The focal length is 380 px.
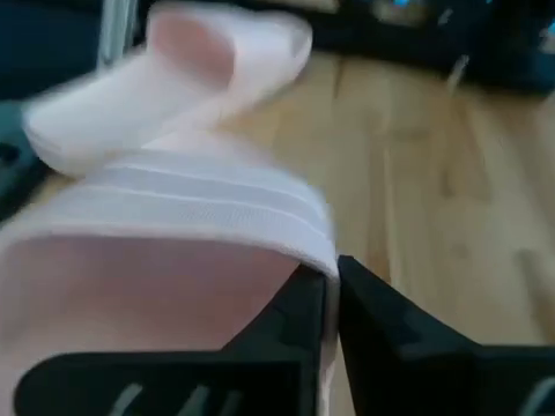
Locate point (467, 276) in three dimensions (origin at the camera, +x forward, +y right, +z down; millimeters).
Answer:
(232, 121, 44)

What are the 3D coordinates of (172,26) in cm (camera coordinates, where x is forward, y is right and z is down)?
(29.2, -8.0, -14.0)

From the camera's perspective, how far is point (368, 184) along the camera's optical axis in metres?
0.276

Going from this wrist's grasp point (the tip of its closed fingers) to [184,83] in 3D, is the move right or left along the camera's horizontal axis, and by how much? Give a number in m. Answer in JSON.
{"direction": "left", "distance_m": 0.087}

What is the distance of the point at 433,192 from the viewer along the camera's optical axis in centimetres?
27.7

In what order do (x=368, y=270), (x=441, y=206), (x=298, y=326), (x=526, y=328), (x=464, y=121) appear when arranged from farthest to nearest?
(x=464, y=121) → (x=441, y=206) → (x=526, y=328) → (x=368, y=270) → (x=298, y=326)

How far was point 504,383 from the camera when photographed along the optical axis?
1.36 inches

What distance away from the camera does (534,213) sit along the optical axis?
27.2 cm

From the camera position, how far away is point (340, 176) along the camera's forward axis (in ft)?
0.917

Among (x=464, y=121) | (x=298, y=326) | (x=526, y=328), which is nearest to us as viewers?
(x=298, y=326)

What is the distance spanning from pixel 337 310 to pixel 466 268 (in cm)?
18.1

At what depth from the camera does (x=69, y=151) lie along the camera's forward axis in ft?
0.773

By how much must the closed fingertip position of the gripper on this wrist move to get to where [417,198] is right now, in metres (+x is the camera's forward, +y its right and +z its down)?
(0.164, 0.088, -0.026)

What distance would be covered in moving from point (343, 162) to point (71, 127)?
0.190m

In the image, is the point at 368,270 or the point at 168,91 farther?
the point at 168,91

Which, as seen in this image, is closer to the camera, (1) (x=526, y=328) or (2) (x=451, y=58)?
(1) (x=526, y=328)

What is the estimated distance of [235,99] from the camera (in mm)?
295

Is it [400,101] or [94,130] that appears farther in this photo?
[400,101]

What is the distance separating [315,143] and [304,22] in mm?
172

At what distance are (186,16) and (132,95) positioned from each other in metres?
0.074

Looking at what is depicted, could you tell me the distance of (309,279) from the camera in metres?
0.088

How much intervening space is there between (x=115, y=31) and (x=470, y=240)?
33.9 cm

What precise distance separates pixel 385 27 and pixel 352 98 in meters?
0.098

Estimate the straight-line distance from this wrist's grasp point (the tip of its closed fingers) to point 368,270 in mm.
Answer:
17

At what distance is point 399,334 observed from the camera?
0.201 ft

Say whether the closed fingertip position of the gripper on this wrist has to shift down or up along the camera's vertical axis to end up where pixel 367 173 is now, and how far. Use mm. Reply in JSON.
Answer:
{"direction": "up", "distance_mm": 45}

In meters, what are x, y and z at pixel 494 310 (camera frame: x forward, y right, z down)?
(0.217, 0.130, 0.061)
